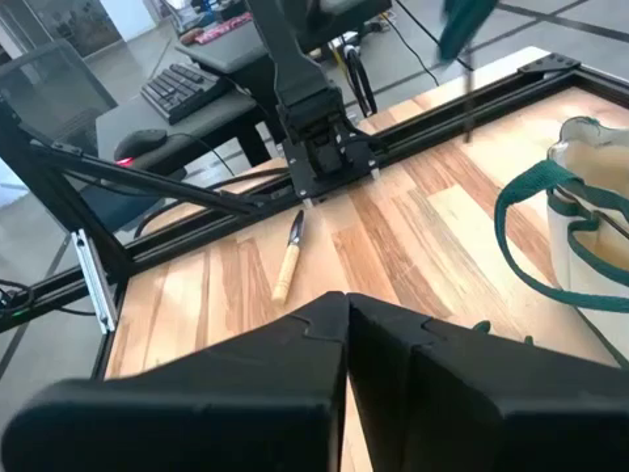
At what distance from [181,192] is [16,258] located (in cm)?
292.2

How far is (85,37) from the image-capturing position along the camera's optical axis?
160.06 inches

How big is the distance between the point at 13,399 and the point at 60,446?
7.848 ft

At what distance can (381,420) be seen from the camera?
0.08m

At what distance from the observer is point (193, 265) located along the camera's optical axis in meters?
0.62

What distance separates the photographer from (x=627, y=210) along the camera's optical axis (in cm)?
23.5

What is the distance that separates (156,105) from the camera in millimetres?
1035

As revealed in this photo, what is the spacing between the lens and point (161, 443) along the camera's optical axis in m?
0.04

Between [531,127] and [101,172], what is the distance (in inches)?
22.83

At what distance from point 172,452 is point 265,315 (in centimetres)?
46.5

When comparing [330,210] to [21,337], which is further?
[21,337]

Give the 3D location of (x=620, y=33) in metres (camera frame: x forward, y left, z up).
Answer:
(2.417, -1.716, 1.136)

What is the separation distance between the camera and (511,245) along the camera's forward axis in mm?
442

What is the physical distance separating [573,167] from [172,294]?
19.46 inches

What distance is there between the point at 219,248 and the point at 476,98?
0.45m

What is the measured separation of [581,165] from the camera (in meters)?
0.32

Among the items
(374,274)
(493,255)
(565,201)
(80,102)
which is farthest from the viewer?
(80,102)

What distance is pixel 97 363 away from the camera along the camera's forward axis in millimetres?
536

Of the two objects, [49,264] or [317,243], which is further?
[49,264]

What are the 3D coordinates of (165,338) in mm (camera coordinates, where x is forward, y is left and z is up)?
(524, 185, -128)

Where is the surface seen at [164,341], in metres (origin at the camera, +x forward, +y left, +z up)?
(0.521, 0.186, -0.131)

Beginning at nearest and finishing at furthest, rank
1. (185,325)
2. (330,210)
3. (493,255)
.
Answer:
(493,255) → (185,325) → (330,210)

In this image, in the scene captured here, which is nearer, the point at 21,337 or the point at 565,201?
the point at 565,201
